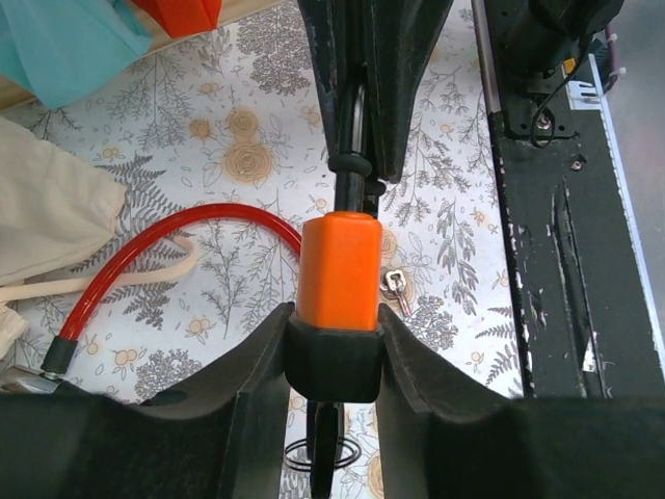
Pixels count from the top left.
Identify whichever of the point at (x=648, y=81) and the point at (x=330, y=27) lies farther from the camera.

the point at (x=648, y=81)

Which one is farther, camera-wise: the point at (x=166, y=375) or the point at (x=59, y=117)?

The point at (x=59, y=117) sits farther back.

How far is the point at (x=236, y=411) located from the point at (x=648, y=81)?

Around 23.0 inches.

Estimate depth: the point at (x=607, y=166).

The camera is 17.2 inches from the point at (x=607, y=166).

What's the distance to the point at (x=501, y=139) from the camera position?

The camera is 17.3 inches from the point at (x=501, y=139).

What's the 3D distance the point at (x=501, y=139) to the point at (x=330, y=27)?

Roughly 14.9 inches.

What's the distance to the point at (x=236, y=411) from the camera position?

It's about 2.6 inches away.

